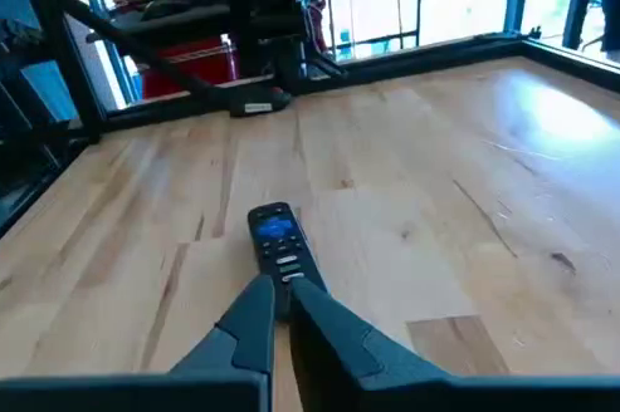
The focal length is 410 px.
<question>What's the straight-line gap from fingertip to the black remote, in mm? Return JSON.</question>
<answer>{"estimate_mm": 197}</answer>
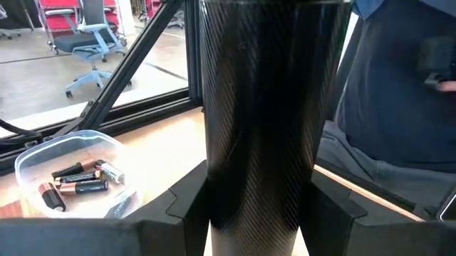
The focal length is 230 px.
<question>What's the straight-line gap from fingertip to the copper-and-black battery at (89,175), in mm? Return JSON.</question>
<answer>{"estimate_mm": 242}</answer>
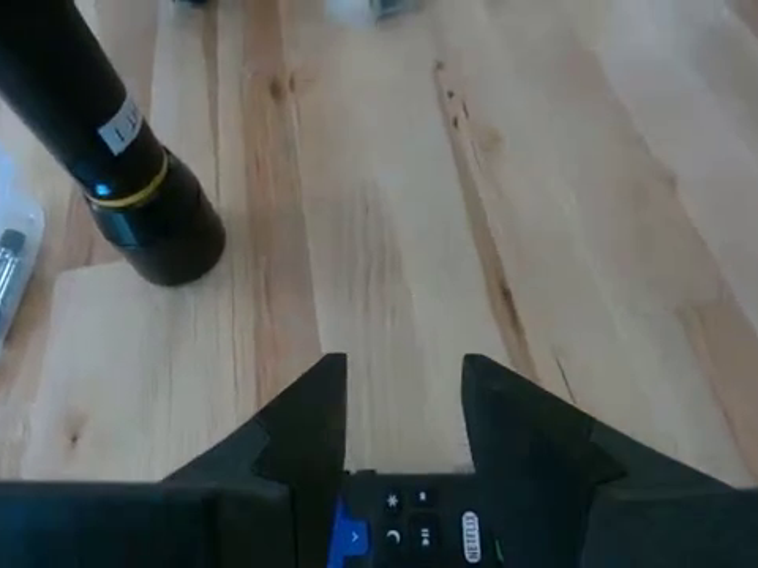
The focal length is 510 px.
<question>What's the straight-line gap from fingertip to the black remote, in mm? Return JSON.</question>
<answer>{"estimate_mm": 69}</answer>
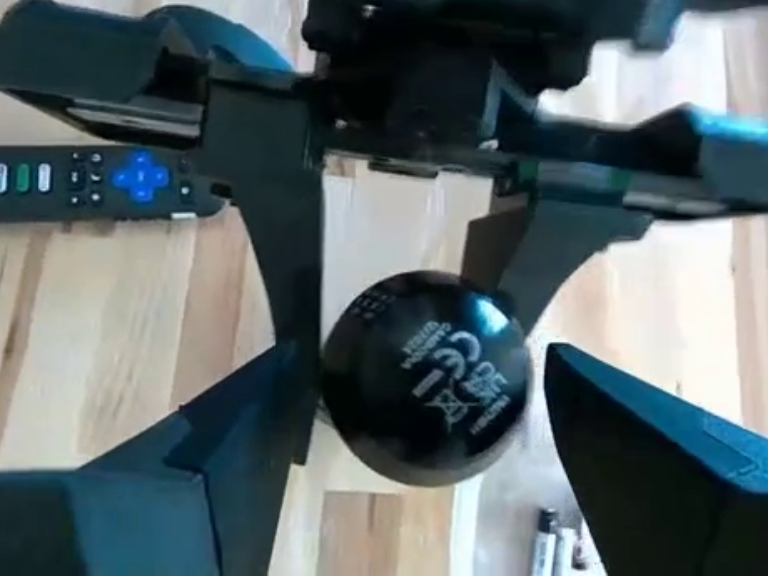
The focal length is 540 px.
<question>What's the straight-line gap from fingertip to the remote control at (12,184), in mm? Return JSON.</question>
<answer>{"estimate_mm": 287}</answer>
